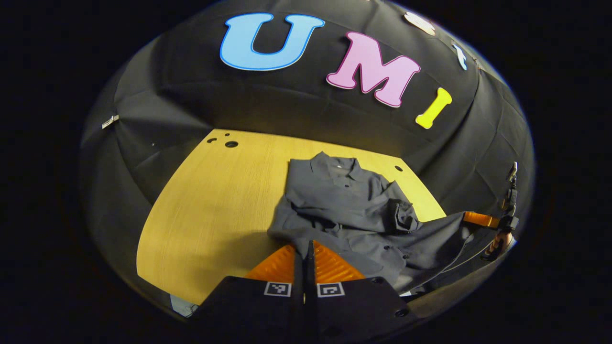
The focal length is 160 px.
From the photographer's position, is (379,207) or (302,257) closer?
(302,257)

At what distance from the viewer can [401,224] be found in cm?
34.4

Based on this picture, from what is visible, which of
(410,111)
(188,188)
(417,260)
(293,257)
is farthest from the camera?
(410,111)

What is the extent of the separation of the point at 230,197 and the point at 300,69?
0.505 m

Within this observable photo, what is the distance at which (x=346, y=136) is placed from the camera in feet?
2.256

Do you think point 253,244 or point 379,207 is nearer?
point 253,244

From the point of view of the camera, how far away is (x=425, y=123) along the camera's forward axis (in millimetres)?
562

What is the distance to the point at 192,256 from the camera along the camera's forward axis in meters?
0.213

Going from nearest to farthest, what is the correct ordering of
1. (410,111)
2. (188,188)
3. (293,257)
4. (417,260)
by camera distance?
(293,257), (417,260), (188,188), (410,111)

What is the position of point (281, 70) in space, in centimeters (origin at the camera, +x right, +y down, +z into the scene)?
(-8.0, -39.9, 39.8)

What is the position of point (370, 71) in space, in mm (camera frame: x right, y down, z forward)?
(229, -414, 385)

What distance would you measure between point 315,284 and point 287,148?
1.965ft

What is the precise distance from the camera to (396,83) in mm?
412

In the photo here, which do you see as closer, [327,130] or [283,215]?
[283,215]

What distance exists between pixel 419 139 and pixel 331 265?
89.6cm

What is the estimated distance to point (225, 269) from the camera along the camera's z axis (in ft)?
0.728

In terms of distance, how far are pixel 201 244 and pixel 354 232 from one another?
14.05 inches

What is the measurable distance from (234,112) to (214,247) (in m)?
0.572

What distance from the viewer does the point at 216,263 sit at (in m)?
0.224

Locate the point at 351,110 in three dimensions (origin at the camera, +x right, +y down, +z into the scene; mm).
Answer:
(186, -299, 555)

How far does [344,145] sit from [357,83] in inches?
14.76

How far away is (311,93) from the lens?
0.491 m

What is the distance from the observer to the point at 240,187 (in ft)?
1.349
